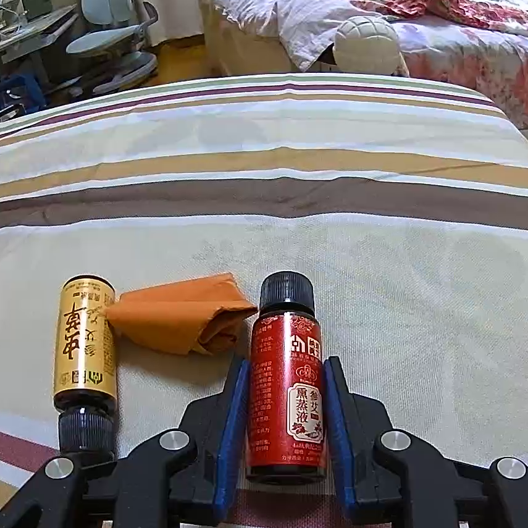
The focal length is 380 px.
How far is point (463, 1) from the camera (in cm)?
54.7
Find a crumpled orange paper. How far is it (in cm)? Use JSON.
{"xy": [187, 323], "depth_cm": 12.1}
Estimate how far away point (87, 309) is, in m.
0.126
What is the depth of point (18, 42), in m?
1.288
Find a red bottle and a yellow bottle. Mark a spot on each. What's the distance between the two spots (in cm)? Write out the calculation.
Red bottle: at (286, 389), depth ~ 10.5 cm
Yellow bottle: at (86, 345), depth ~ 11.7 cm
Offset across the image ~ 6.9 cm
Depth offset = 11.7 - 10.5 = 1.2 cm
Total distance = sqrt(offset across the image**2 + depth offset**2) = sqrt(6.9**2 + 1.2**2) = 7.0 cm
